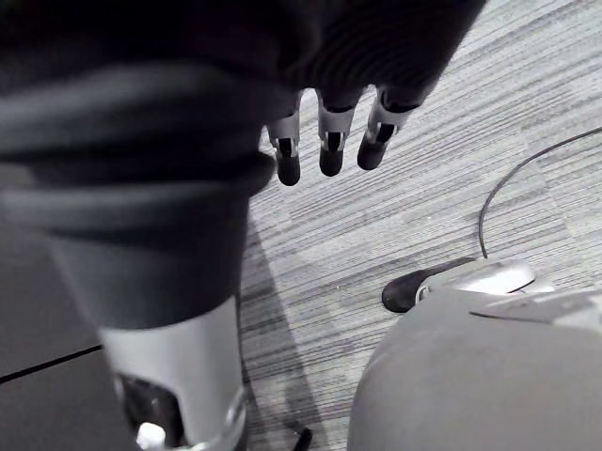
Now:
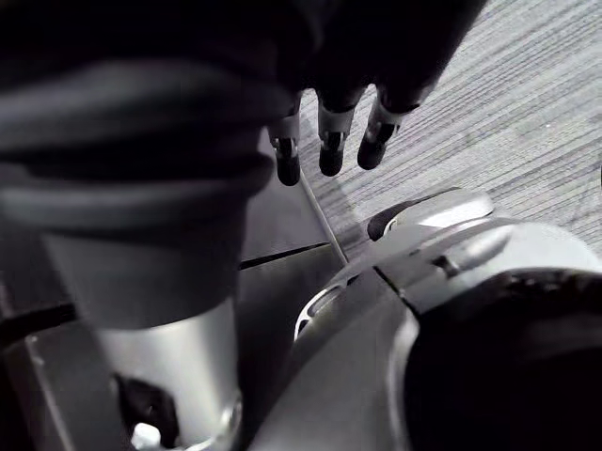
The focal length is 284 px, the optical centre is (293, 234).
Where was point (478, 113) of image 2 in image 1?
[375, 197]
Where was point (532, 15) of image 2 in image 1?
[426, 119]
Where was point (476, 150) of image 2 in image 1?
[371, 229]
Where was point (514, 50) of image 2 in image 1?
[408, 148]
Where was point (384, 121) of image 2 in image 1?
on the gripper
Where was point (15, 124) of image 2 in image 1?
on the gripper
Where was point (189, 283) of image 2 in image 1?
on the gripper
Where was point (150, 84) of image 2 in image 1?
on the gripper
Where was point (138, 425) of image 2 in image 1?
on the gripper
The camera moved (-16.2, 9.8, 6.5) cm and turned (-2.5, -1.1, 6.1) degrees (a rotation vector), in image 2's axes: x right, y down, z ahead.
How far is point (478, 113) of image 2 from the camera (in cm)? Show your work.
Same point in image 1: (375, 197)
Lens distortion: small
Without the rotation = (375, 197) rotated by (2.5, 1.1, -6.1) degrees = (376, 175)
Shift in x = 376 - 478 = -102 px
Pixels from centre = 376 - 293 = 83 px
Depth = (focal length * move right - pixels from centre * move ahead) / shift = (284 * (-16.2) - 83 * 6.5) / (-102) = (-4600.8 - 539.5) / (-102) = -5140.3 / (-102) = 50.4 cm
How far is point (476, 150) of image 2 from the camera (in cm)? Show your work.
Same point in image 1: (371, 229)
Lens distortion: small
Without the rotation = (371, 229) rotated by (2.5, 1.1, -6.1) degrees = (375, 208)
Shift in x = 375 - 476 = -101 px
Pixels from centre = 375 - 293 = 82 px
Depth = (focal length * move right - pixels from centre * move ahead) / shift = (284 * (-16.2) - 82 * 6.5) / (-101) = (-4600.8 - 533) / (-101) = -5133.8 / (-101) = 50.8 cm
